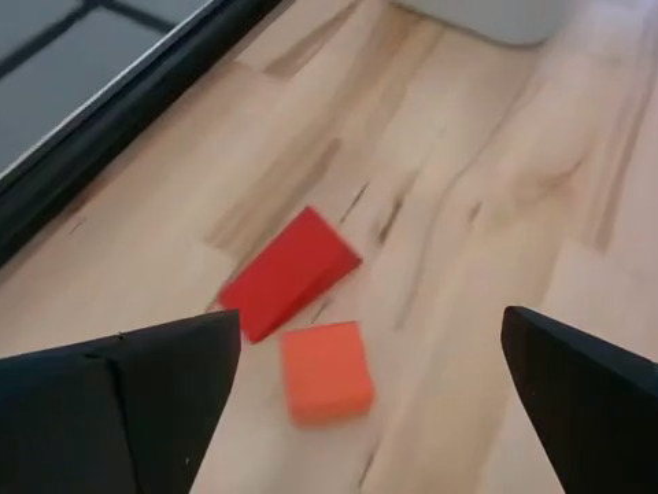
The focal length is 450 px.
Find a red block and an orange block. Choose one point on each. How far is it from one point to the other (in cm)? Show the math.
Red block: pixel (287, 272), depth ≈ 19.5 cm
Orange block: pixel (326, 371), depth ≈ 15.5 cm
Offset in the image plane ≈ 3.7 cm
Depth offset = 19.5 - 15.5 = 4.0 cm
Straight-line distance = sqrt(offset in the image plane^2 + depth offset^2) = sqrt(3.7^2 + 4.0^2) = 5.4 cm
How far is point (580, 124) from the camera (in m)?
0.257
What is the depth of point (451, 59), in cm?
28.4
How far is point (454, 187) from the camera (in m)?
0.234
